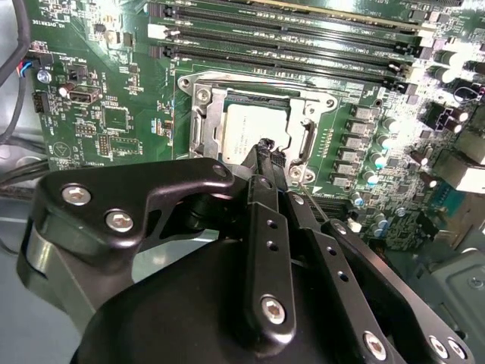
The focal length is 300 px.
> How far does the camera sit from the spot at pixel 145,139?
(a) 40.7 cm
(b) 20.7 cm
b
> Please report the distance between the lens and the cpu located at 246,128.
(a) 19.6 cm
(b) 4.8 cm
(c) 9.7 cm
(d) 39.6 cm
a
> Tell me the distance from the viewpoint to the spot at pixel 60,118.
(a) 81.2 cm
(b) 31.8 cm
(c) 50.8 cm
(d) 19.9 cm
d
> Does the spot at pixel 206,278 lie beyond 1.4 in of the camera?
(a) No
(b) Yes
b
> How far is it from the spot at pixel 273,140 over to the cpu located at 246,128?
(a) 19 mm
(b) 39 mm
a
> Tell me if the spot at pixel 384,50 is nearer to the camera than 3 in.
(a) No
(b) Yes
a
